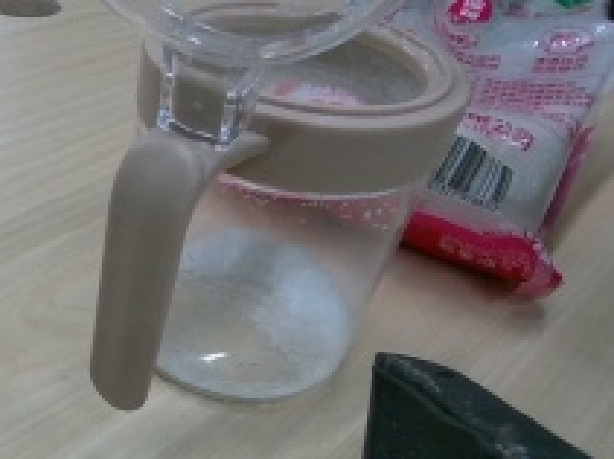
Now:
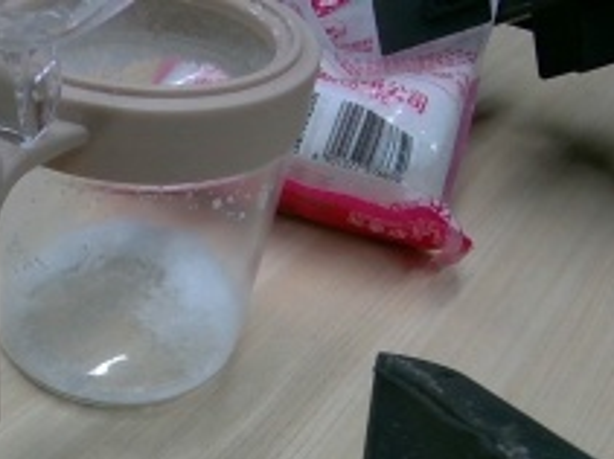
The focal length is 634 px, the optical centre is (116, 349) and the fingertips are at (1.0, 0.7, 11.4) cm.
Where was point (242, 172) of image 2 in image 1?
[393, 187]
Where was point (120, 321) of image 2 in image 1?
[237, 321]
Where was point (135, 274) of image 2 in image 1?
[252, 280]
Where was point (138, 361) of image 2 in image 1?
[253, 360]
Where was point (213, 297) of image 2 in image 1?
[323, 308]
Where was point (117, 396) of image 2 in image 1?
[236, 390]
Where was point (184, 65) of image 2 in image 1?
[312, 88]
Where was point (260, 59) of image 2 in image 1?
[400, 87]
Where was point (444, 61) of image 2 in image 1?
[558, 103]
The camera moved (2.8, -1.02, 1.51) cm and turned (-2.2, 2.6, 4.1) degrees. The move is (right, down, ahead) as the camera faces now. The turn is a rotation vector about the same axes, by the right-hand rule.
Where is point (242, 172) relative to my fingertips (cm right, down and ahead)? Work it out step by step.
Match in image 1: (393, 187)
Lens distortion: small
Without the rotation = (393, 187) rotated by (2.2, -2.6, -4.1) degrees = (349, 146)
Shift in x = 349 - 242 = 107 px
Pixels from centre = 349 - 116 = 233 px
Depth = (focal length * move right - pixels from centre * move ahead) / shift = (634 * 2.8 - 233 * 1.51) / 107 = (1775.2 - 351.83) / 107 = 1423.37 / 107 = 13.3 cm
Right of the camera = (x - centre x) * depth / focal length = (242 - 116) * 13.3 / 634 = 2.6 cm
Down from the camera = (y - centre y) * depth / focal length = (172 - 349) * 13.3 / 634 = -3.7 cm
Offset = (right, down, depth) - fingertips = (2.6, -3.7, 13.3) - (1.0, 0.7, 11.4) = (1.6, -4.4, 1.9) cm
Is that point where the fingertips would close? no
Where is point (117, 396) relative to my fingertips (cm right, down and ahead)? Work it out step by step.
Match in image 1: (236, 390)
Lens distortion: small
Without the rotation = (236, 390) rotated by (2.2, -2.6, -4.1) degrees = (208, 358)
Shift in x = 208 - 117 = 91 px
Pixels from centre = 208 - 116 = 92 px
Depth = (focal length * move right - pixels from centre * move ahead) / shift = (634 * 2.8 - 92 * 1.51) / 91 = (1775.2 - 138.92) / 91 = 1636.28 / 91 = 18.0 cm
Right of the camera = (x - centre x) * depth / focal length = (117 - 116) * 18.0 / 634 = 0.0 cm
Down from the camera = (y - centre y) * depth / focal length = (396 - 349) * 18.0 / 634 = 1.3 cm
Offset = (right, down, depth) - fingertips = (0.0, 1.3, 18.0) - (1.0, 0.7, 11.4) = (-1.0, 0.6, 6.6) cm
Is that point where the fingertips would close? no
